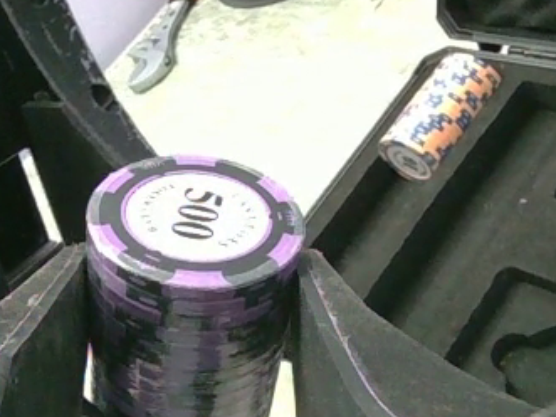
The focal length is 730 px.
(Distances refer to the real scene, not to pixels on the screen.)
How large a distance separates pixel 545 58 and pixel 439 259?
0.131m

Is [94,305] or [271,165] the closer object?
[94,305]

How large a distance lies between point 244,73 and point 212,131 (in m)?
0.068

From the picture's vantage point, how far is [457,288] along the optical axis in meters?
0.352

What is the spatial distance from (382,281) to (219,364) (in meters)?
0.256

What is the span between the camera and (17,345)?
0.092m

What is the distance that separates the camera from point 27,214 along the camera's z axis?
21.3 centimetres

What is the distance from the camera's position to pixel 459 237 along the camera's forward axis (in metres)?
0.391

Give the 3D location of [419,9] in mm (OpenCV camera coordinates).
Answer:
(109, -156, 574)

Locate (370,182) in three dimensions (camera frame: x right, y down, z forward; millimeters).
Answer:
(52, -16, 428)

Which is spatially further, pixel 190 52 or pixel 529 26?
pixel 190 52

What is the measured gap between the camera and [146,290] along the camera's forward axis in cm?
12.0

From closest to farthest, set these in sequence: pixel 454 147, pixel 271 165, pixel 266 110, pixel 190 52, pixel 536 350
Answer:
pixel 536 350, pixel 454 147, pixel 271 165, pixel 266 110, pixel 190 52

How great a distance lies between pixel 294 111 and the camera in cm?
57.5

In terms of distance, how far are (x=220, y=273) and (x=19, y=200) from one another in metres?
0.111

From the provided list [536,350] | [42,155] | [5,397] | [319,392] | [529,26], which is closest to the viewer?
[5,397]

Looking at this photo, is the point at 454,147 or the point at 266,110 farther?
the point at 266,110

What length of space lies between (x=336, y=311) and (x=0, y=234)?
0.129 m

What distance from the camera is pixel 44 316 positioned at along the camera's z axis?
104 millimetres

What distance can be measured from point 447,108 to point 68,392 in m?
0.323

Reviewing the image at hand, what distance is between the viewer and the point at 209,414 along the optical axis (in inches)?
5.43

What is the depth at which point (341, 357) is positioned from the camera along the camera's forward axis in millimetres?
92

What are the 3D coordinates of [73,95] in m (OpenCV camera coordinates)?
(-0.052, -0.029, 0.180)
